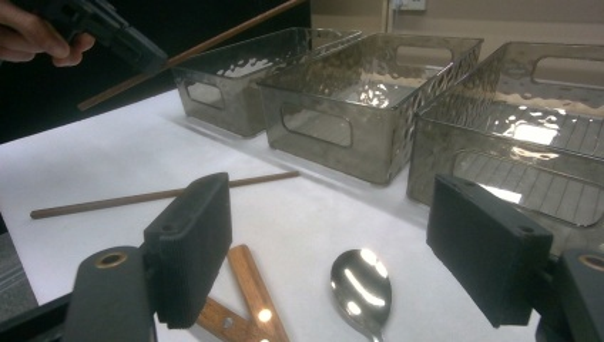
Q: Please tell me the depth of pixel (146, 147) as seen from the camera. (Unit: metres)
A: Around 0.388 metres
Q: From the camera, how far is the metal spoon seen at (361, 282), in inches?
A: Around 7.5 inches
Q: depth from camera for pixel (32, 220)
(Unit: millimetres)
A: Around 285 millimetres
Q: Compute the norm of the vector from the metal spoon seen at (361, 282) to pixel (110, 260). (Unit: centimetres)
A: Around 15.8 centimetres
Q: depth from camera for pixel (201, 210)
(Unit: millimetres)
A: Around 73 millimetres
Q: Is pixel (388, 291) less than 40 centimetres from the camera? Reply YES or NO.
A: YES
